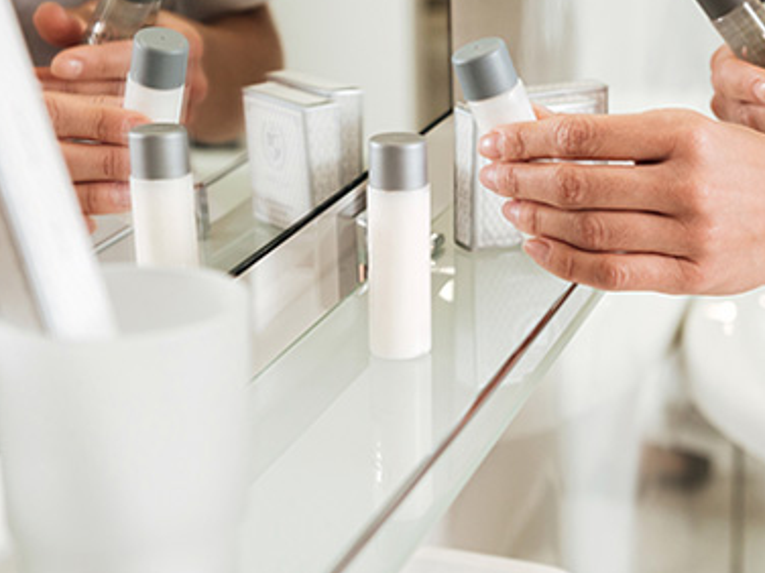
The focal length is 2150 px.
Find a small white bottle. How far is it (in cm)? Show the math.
Position in the image: (399, 246)
Endpoints: (397, 133), (399, 358)
Apparent size = √((399 - 397)² + (358 - 133)²) = 225 px
Physical size ≈ 7.9 cm
Depth = focal length × physical size / apparent size = 2150 × 7.9 / 225 = 75.5 cm
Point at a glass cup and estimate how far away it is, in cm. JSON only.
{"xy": [127, 468], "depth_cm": 54.3}
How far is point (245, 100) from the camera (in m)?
0.81
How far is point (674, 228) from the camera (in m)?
0.74
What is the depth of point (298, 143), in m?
0.82
